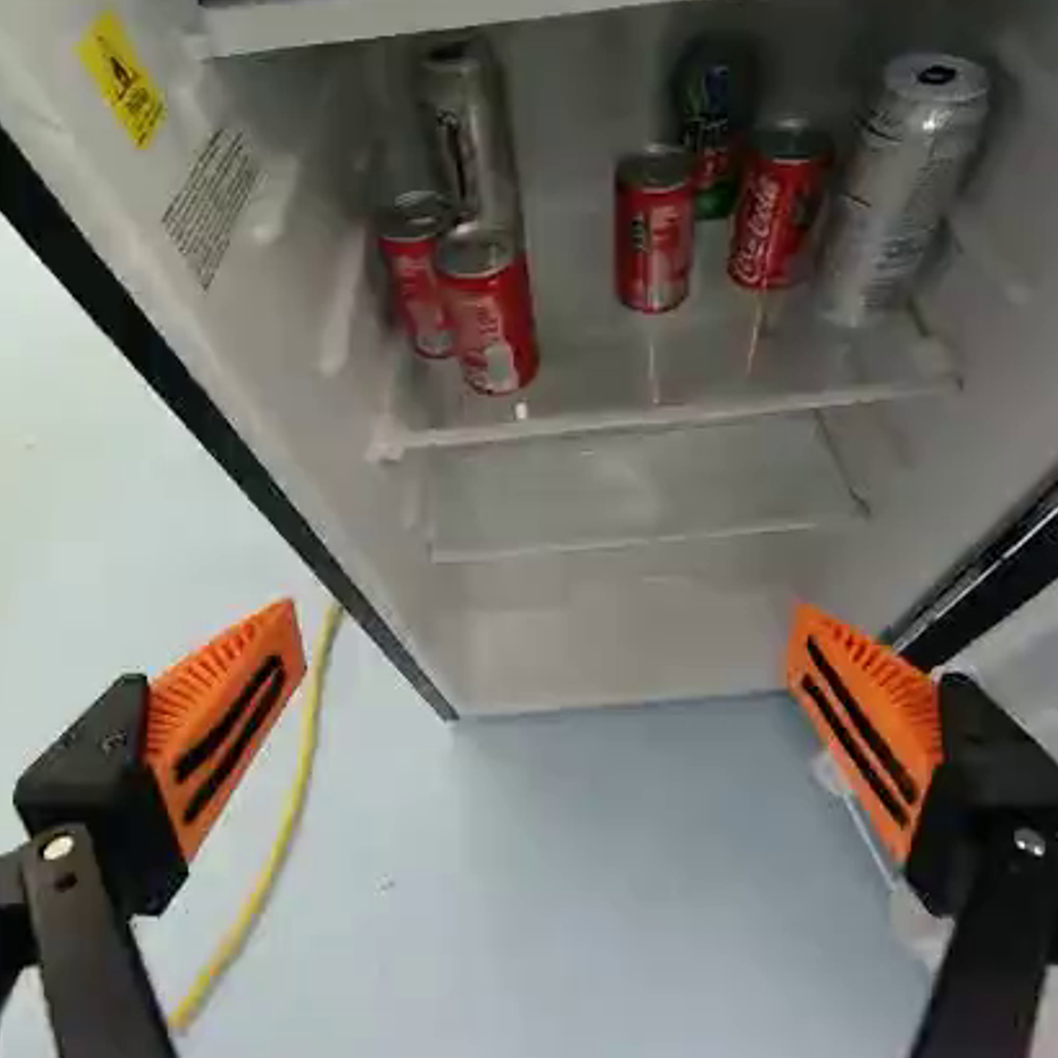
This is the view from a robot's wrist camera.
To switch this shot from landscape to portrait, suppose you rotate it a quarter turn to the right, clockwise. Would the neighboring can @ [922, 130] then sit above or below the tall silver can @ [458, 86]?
below
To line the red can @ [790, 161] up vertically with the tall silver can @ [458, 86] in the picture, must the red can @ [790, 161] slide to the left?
yes
